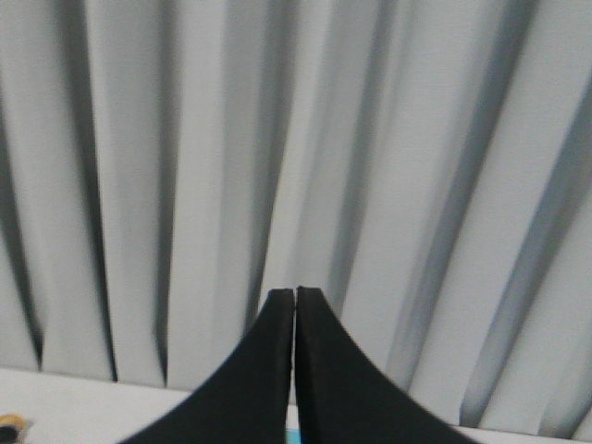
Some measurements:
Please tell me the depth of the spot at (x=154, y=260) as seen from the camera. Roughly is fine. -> 62 cm
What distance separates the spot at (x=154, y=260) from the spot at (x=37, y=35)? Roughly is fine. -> 30 cm
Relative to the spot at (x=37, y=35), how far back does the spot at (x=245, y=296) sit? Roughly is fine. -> 16 cm
